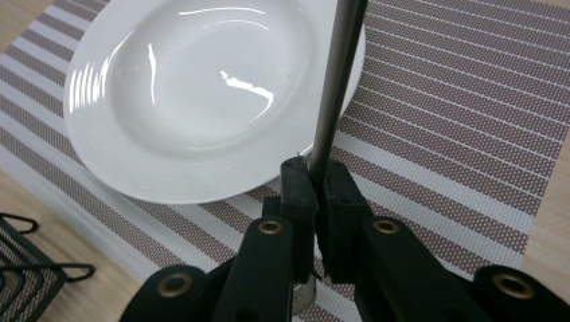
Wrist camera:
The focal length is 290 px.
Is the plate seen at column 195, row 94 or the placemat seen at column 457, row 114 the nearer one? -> the placemat
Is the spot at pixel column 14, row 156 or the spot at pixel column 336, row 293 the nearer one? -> the spot at pixel column 336, row 293
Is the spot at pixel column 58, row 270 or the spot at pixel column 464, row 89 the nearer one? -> the spot at pixel column 58, row 270
